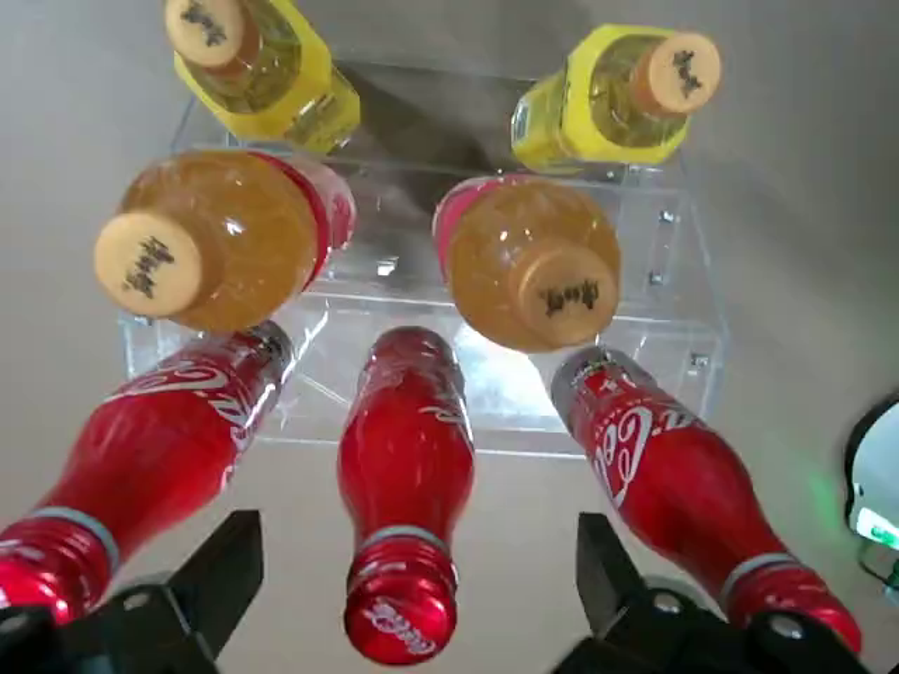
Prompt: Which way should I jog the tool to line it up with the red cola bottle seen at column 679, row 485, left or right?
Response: Right

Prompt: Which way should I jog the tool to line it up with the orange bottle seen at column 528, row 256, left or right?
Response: Right

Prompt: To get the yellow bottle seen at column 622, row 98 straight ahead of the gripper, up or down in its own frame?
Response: Up

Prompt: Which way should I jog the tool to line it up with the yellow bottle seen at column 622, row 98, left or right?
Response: Right

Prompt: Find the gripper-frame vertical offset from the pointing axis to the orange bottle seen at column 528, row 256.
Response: Up: 7.5 cm

